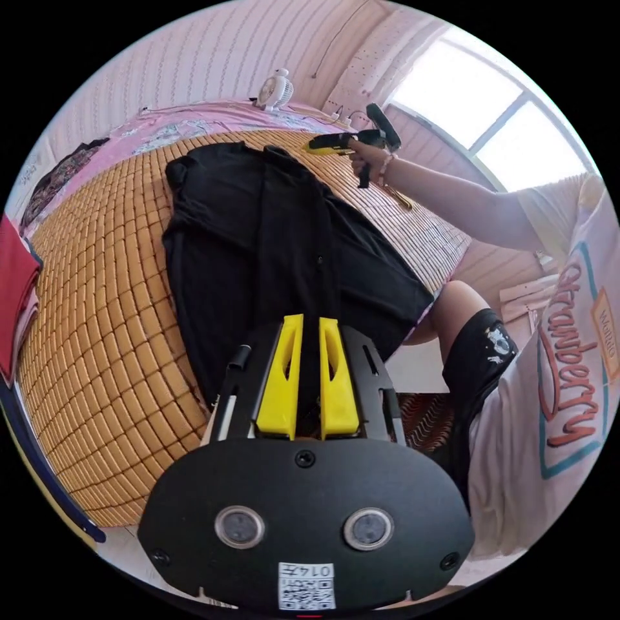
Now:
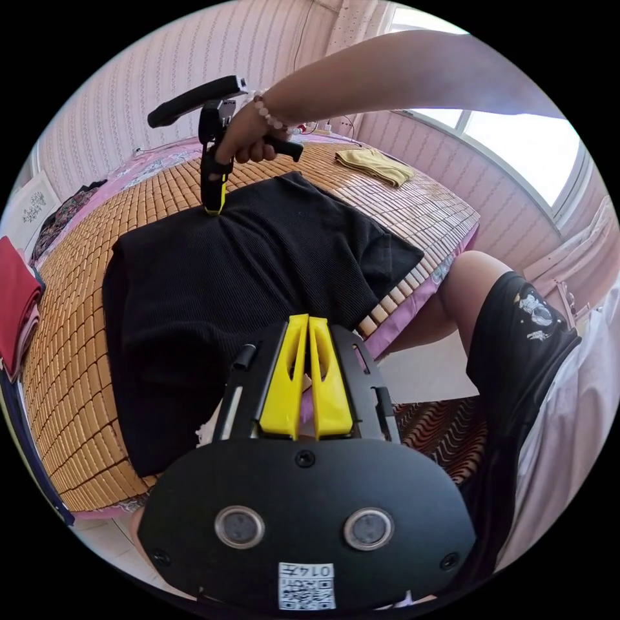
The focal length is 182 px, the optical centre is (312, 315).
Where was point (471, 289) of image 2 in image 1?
[454, 314]
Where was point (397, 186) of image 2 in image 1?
[410, 208]
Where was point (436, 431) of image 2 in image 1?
[415, 414]
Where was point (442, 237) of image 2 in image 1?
[439, 266]
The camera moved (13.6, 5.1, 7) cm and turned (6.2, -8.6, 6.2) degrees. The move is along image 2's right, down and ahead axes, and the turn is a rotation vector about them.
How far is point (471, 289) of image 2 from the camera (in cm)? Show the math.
Match in image 1: (454, 314)
Lens distortion: too large to triangulate
Estimated depth ≈ 31.6 cm
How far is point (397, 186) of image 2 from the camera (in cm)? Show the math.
Match in image 1: (410, 208)
Lens distortion: too large to triangulate
Estimated depth ≈ 52.1 cm
